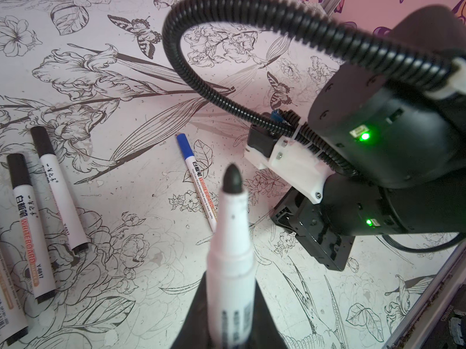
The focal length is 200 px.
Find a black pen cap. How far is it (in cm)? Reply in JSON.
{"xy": [20, 178], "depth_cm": 19.2}
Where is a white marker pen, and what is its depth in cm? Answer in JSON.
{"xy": [43, 146], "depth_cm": 20.9}
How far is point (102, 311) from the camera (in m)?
0.186
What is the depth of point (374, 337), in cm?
27.2
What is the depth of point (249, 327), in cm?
6.2
